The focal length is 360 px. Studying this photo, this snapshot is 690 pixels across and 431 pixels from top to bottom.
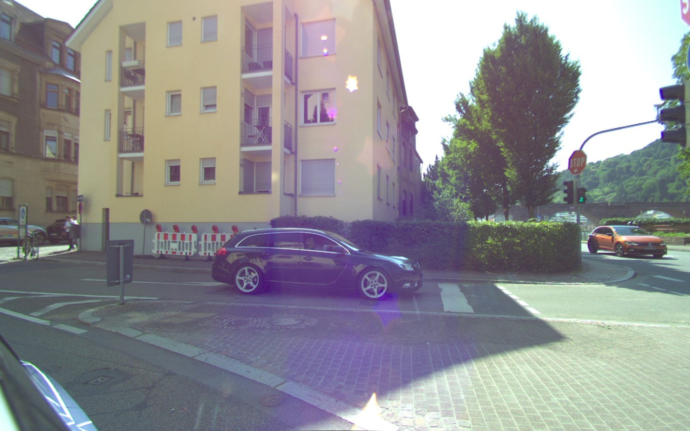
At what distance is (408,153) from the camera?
1123 inches

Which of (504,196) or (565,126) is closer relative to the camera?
(565,126)

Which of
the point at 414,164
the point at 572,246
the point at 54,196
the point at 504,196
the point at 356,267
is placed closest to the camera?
the point at 356,267

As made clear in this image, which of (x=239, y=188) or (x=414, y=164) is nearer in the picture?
(x=239, y=188)

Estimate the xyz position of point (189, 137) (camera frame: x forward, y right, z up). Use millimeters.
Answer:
(14300, -5983, 2981)

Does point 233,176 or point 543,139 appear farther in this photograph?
point 543,139

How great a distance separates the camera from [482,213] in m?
29.9

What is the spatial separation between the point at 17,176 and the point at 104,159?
36.6 feet

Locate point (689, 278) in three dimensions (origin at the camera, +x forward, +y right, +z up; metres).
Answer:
(10.06, 9.81, -1.74)

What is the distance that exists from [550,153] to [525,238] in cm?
597

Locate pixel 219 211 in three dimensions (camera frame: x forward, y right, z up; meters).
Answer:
(13.83, -4.62, 0.10)

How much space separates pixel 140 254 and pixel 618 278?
1682 centimetres

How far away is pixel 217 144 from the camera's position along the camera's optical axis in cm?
1396

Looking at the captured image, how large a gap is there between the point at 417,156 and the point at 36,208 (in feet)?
95.8

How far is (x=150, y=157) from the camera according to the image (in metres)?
14.7

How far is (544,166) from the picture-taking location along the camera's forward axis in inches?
603

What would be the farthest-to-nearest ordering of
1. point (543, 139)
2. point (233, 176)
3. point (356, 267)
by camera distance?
point (543, 139) → point (233, 176) → point (356, 267)

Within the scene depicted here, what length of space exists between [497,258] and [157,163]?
1330 centimetres

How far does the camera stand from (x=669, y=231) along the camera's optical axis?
1281 inches

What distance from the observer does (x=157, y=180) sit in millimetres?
14610

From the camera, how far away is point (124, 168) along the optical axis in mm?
16591

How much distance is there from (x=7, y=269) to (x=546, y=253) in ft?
56.1

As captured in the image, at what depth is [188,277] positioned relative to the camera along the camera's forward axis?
35.1ft
